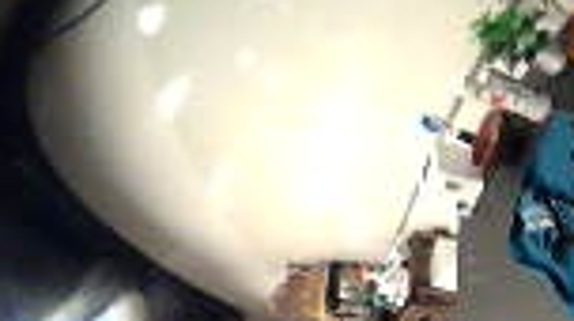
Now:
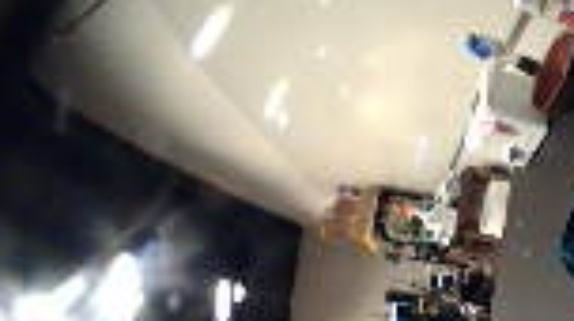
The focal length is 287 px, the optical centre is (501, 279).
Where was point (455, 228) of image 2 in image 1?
[407, 287]
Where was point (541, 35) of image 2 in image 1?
[472, 114]
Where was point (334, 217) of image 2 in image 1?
[284, 293]
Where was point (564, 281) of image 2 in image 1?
[515, 282]
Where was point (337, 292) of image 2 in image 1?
out of view
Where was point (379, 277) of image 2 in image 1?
out of view
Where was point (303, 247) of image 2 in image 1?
out of view
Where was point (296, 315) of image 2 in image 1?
out of view
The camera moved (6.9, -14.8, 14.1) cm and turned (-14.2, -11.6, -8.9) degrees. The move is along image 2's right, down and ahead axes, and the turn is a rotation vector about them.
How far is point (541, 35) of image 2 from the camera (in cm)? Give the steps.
Same point in image 1: (472, 114)
Lens distortion: too large to triangulate
Depth ≈ 66.9 cm
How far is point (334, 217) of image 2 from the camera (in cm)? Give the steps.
Same point in image 1: (284, 293)
Lens distortion: too large to triangulate
Depth ≈ 205.1 cm
